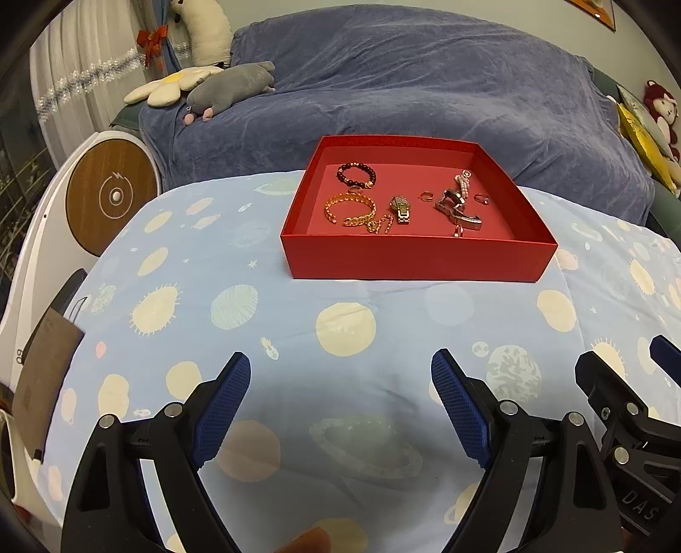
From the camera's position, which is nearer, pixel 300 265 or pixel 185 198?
pixel 300 265

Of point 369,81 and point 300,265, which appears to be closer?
point 300,265

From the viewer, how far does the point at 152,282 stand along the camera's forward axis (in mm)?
248

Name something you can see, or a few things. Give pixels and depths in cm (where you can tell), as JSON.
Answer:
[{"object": "dark bead bracelet", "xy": [357, 175]}, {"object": "silver watch", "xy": [458, 208], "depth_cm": 27.7}, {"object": "blue-covered sofa", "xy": [404, 81], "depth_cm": 80.9}, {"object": "shallow red box", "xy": [417, 260], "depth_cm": 20.3}, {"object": "small gold watch", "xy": [400, 208], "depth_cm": 27.3}]

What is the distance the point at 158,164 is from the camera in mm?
811

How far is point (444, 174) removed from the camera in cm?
34.5

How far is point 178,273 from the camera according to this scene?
0.252m

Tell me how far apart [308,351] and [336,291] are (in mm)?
58

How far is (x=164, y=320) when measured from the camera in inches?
8.38

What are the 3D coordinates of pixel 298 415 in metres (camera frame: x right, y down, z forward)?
(-0.029, 0.085, 0.157)

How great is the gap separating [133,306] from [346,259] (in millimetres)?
240

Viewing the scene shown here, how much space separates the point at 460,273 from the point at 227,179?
15.24 inches

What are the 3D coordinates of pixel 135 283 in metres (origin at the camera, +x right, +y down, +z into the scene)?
(-0.253, -0.003, 0.250)

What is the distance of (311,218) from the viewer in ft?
0.945

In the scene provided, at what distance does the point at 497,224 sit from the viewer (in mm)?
268

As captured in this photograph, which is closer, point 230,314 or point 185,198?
point 230,314

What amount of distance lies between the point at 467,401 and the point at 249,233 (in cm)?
27.3

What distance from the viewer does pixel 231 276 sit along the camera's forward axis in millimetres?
242
